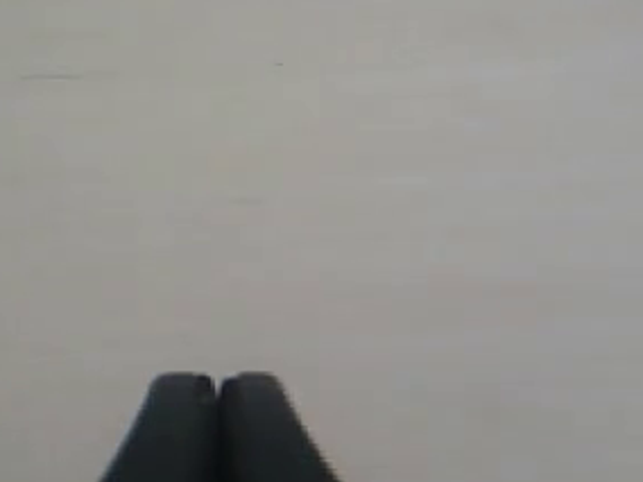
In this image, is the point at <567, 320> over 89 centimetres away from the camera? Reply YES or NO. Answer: NO.
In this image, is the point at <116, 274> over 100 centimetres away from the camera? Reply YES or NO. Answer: NO.
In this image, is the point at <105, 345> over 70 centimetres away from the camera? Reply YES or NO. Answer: NO.
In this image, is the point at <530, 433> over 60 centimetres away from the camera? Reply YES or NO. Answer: NO.
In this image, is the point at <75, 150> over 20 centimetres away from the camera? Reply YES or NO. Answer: YES.
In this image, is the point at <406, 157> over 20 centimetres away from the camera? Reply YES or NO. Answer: YES.
